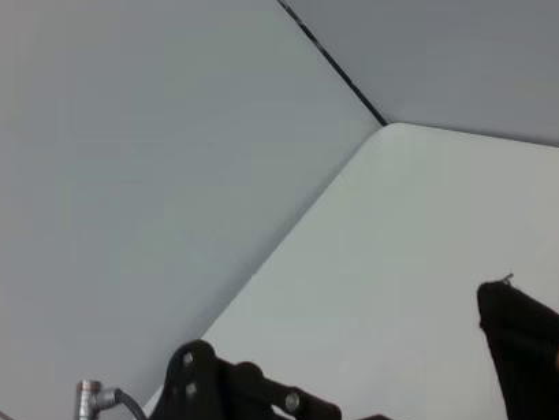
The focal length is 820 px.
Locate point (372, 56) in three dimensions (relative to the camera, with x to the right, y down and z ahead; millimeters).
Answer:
(78, -129, 693)

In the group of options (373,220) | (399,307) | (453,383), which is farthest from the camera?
(373,220)

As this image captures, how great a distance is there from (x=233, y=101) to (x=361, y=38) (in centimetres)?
12.5

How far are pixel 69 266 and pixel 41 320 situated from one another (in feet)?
0.16

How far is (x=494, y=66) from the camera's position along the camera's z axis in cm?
56.6

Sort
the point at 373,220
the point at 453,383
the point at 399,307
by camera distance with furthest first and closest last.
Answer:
the point at 373,220
the point at 399,307
the point at 453,383

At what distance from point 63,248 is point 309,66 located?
27.2 centimetres

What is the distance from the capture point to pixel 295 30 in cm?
73.8

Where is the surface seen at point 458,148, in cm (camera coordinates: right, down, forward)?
(14.4, -5.0, 66.7)

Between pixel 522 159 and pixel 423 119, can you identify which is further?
pixel 423 119

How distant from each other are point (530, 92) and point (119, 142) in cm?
32.3

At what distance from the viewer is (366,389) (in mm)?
554

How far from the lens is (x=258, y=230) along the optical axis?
29.89 inches

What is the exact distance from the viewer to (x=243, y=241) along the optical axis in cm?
75.4

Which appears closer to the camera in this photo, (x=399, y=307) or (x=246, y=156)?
(x=399, y=307)

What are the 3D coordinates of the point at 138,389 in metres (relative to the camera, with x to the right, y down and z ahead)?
(-0.122, 0.155, 0.727)

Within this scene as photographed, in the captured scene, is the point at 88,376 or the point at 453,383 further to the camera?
the point at 88,376

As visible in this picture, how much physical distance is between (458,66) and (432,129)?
11.6 centimetres

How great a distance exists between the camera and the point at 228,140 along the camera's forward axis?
726 millimetres

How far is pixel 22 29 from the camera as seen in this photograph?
62.0cm

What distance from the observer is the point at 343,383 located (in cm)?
57.7

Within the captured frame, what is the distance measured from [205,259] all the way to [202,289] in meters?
0.03

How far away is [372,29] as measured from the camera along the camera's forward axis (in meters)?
0.65
